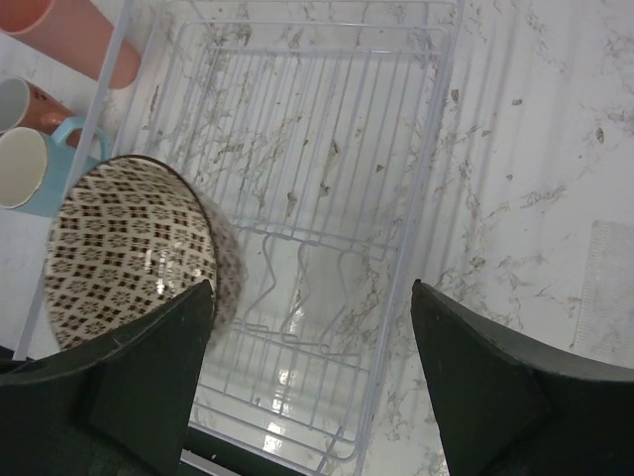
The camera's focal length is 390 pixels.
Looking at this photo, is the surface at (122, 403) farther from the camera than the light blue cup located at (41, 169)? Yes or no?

no

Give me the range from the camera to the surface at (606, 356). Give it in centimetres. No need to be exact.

about 31 cm

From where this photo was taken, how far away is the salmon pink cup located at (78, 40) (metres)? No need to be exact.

about 0.41 m

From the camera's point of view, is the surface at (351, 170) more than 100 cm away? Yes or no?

no

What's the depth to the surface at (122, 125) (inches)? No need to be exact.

about 19 in

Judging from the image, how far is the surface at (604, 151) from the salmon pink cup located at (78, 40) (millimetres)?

about 526 mm

